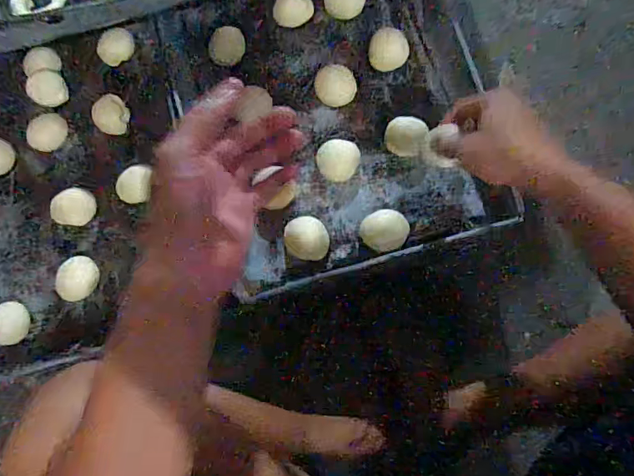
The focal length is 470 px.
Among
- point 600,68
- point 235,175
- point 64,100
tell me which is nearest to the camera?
point 600,68

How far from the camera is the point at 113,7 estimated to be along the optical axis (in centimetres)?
70.2

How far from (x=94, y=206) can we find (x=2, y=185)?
0.166 meters

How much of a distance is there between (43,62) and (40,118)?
3.36 inches

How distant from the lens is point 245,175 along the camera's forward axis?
666 mm

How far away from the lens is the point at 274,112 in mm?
696

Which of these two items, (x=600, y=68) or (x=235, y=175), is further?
(x=235, y=175)

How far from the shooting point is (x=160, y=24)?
71.4 centimetres

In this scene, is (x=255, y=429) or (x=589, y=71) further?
(x=589, y=71)

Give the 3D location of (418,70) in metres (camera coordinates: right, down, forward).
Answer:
(0.146, -0.241, 0.680)

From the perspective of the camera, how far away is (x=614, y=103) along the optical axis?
52.2 cm

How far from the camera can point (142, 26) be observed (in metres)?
0.717

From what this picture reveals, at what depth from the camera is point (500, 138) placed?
0.601 meters

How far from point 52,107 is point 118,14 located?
0.178 meters

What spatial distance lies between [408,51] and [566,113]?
0.768 feet

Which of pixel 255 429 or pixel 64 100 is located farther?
pixel 64 100

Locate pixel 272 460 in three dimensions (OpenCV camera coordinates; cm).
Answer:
(-3.7, 18.2, 38.5)

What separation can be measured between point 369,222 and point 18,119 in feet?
1.883

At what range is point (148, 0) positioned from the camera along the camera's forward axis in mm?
699

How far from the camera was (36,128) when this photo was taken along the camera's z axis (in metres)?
0.711

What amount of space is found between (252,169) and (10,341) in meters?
0.403

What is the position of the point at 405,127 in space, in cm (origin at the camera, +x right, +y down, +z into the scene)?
(11.9, -14.9, 63.8)

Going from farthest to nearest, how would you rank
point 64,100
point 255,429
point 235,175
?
point 64,100 → point 235,175 → point 255,429
